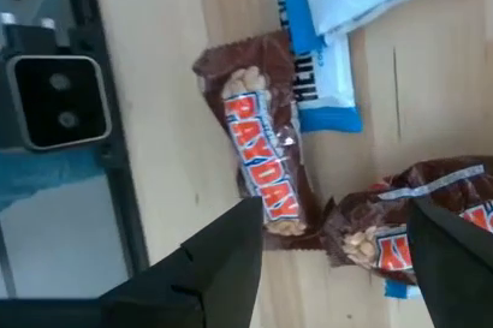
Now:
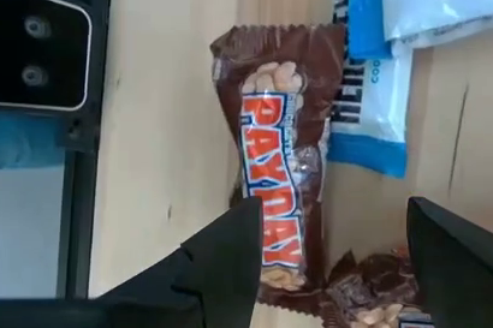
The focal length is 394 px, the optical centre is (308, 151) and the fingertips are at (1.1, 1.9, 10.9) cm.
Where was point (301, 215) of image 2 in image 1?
[290, 178]
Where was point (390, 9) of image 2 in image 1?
[315, 10]
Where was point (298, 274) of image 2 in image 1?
[300, 221]
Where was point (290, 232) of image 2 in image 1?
[285, 192]
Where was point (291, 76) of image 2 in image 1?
[256, 77]
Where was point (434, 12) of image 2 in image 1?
[346, 8]
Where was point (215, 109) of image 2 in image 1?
[208, 113]
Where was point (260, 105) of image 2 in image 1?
[238, 104]
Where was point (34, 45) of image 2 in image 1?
[60, 95]
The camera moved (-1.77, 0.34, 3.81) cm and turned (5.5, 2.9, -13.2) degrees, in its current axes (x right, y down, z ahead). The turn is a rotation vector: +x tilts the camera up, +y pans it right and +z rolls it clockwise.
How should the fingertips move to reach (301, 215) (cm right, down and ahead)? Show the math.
In image 1: (290, 178)
Lens distortion: small
Without the rotation = (290, 178) rotated by (-5.5, -2.9, 13.2) degrees = (260, 209)
Shift in x = 260 - 301 = -41 px
Pixels from centre = 260 - 308 = -48 px
Depth = (focal length * move right - pixels from centre * move ahead) / shift = (394 * (-1.77) - (-48) * 3.81) / (-41) = (-697.38 - (-182.88)) / (-41) = -514.5 / (-41) = 12.5 cm
Right of the camera = (x - centre x) * depth / focal length = (301 - 308) * 12.5 / 394 = -0.2 cm
Down from the camera = (y - centre y) * depth / focal length = (215 - 151) * 12.5 / 394 = 2.0 cm
From the fingertips = (right, down, depth) - fingertips = (-0.2, 2.0, 12.5) - (1.1, 1.9, 10.9) = (-1.3, 0.1, 1.6) cm
Is that point where the fingertips would close? maybe
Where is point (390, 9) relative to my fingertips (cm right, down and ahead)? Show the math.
In image 1: (315, 10)
Lens distortion: small
Without the rotation = (315, 10) rotated by (-5.5, -2.9, 13.2) degrees = (322, 54)
Shift in x = 322 - 390 = -68 px
Pixels from centre = 322 - 308 = 14 px
Depth = (focal length * move right - pixels from centre * move ahead) / shift = (394 * (-1.77) - 14 * 3.81) / (-68) = (-697.38 - 53.34) / (-68) = -750.72 / (-68) = 11.0 cm
Right of the camera = (x - centre x) * depth / focal length = (390 - 308) * 11.0 / 394 = 2.3 cm
Down from the camera = (y - centre y) * depth / focal length = (9 - 151) * 11.0 / 394 = -4.0 cm
From the fingertips = (right, down, depth) - fingertips = (2.3, -4.0, 11.0) - (1.1, 1.9, 10.9) = (1.2, -5.9, 0.1) cm
Is that point where the fingertips would close? no
